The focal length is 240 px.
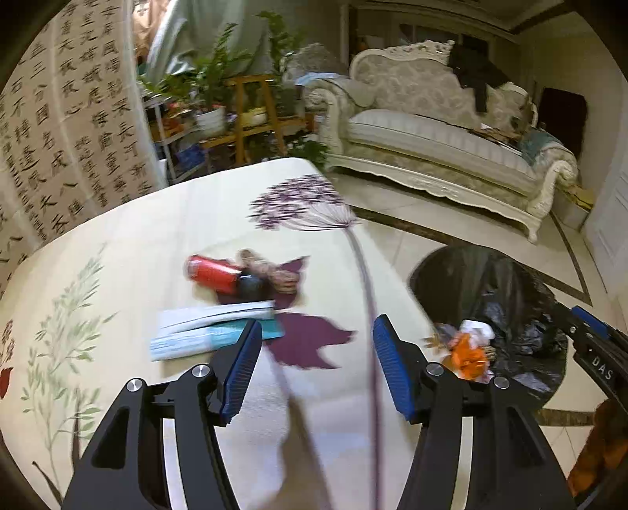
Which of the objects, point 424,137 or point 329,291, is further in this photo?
point 424,137

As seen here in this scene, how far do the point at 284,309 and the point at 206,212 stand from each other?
0.565 feet

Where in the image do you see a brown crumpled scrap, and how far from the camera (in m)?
(274, 271), 0.179 m

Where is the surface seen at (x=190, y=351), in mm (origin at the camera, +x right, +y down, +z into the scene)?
(-85, 59, 139)

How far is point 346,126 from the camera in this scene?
131.8cm

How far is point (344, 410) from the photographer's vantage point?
0.397 feet

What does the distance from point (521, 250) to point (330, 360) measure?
1617mm

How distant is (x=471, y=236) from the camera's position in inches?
47.06

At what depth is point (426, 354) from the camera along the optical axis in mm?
141

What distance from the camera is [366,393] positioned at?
0.127m

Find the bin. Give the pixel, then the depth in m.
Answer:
(510, 275), 0.301 m

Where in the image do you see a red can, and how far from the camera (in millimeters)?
(214,273), 172 millimeters

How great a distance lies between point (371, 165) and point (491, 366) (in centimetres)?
142.8

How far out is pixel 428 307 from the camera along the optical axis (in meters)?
0.333

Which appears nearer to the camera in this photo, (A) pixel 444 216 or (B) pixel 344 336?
(B) pixel 344 336

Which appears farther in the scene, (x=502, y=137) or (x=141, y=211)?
(x=502, y=137)

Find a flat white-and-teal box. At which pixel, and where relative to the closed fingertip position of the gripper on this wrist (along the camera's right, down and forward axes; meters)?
[212,330], offset (-0.071, 0.011, 0.019)

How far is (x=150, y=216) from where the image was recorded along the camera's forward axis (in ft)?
0.894

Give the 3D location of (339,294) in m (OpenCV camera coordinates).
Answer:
(0.017, 0.023, 0.179)

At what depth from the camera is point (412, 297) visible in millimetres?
175

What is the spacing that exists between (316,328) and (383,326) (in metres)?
0.062

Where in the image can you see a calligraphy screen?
(66, 130)

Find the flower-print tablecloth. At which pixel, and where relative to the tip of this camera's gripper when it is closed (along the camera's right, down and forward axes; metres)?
[137, 235], offset (-0.228, -0.070, 0.113)
